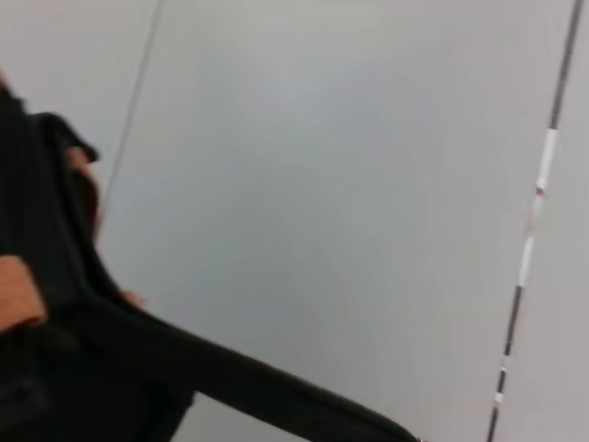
Along the camera's viewing axis, the surface at column 401, row 244 is 0.52 m out.
From the lens, the surface at column 179, row 189 is about 0.56 m away.
The photo places the surface at column 521, row 284 at a depth of 0.51 m.
The surface at column 242, row 251 sits 0.54 m from the camera.
The distance between the lens and the surface at column 169, row 230 is 0.55 m.
The scene depth at the surface at column 274, row 146 is 0.55 m.
